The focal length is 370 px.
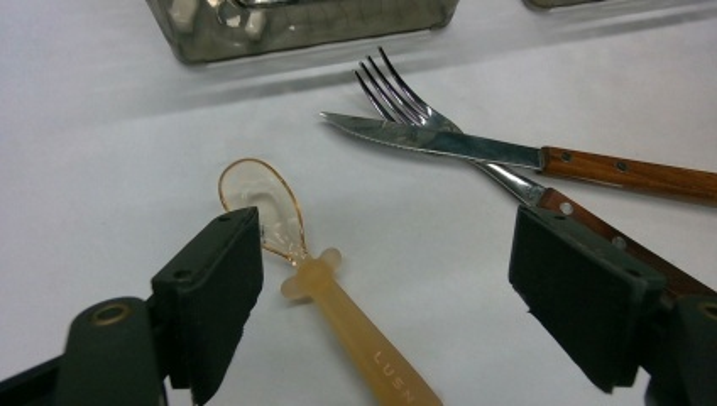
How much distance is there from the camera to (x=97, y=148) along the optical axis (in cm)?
16.1

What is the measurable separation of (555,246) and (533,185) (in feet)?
0.318

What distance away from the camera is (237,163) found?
6.50 inches

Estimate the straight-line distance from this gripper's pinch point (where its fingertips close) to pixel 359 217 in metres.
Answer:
0.050

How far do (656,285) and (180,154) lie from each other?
0.169 meters

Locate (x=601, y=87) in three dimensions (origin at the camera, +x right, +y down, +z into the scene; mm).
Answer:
(136, -64, 202)

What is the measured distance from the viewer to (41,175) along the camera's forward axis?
0.506 feet

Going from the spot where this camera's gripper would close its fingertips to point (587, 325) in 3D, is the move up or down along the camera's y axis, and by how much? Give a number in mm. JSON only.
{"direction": "down", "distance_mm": 18}

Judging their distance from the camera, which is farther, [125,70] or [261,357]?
[125,70]

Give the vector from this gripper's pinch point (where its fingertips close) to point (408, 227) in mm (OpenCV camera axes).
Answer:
(12, 4, 50)

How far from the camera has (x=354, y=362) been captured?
134 mm

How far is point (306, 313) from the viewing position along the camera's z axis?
0.145m

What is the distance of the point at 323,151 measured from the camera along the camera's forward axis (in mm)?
171

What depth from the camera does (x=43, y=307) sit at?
137 millimetres

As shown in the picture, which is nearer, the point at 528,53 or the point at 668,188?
the point at 668,188

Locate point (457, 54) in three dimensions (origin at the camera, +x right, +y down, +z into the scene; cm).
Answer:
(5.5, -8.1, 20.0)

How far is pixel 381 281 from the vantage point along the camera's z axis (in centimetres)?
15.3

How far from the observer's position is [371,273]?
0.504 ft

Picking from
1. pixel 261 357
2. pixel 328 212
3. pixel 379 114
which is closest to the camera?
pixel 261 357

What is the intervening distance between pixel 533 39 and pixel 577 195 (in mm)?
97

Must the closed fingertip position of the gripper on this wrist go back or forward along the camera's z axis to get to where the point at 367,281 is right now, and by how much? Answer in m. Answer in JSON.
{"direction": "forward", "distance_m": 0.040}

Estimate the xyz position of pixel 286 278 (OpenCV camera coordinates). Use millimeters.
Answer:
(-28, 31, 149)

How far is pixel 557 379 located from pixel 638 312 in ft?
0.338

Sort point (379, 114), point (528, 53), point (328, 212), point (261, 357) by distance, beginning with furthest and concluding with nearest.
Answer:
point (528, 53) → point (379, 114) → point (328, 212) → point (261, 357)

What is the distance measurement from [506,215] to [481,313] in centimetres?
4.7

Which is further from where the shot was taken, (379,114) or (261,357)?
(379,114)

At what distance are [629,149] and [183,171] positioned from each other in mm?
221
